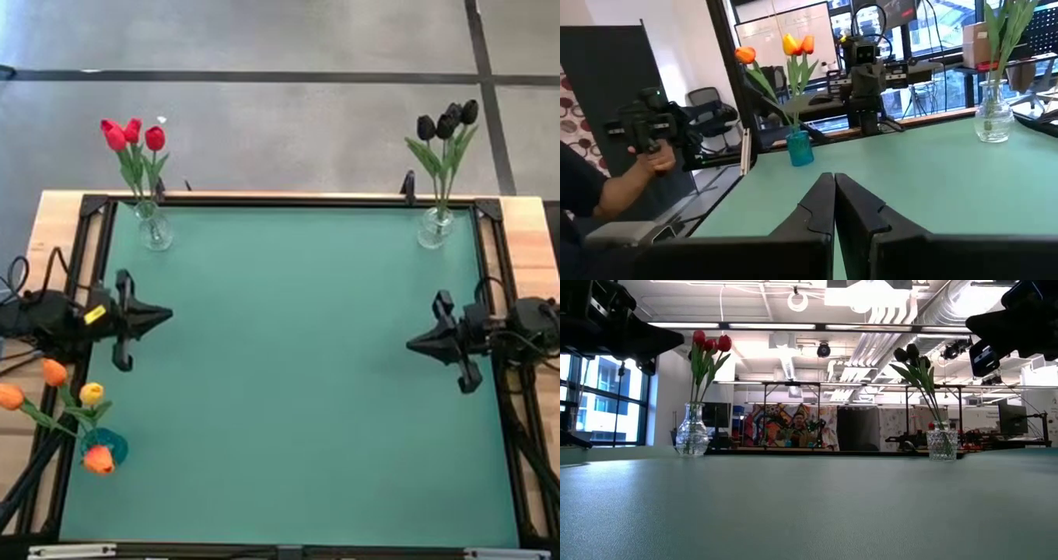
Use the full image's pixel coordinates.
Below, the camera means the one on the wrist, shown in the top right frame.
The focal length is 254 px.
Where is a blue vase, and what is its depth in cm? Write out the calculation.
Location: (799, 147)
Endpoints: (788, 149), (811, 144)
Apparent span = sqrt((811 - 788)^2 + (149 - 144)^2) = 24 px
True span: about 6.2 cm
Distance from the camera = focal length * true span / apparent span = 254 * 6.2 / 24 = 65.6 cm
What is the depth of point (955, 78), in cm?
265.2
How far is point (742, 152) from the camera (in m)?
0.74
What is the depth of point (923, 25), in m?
3.13
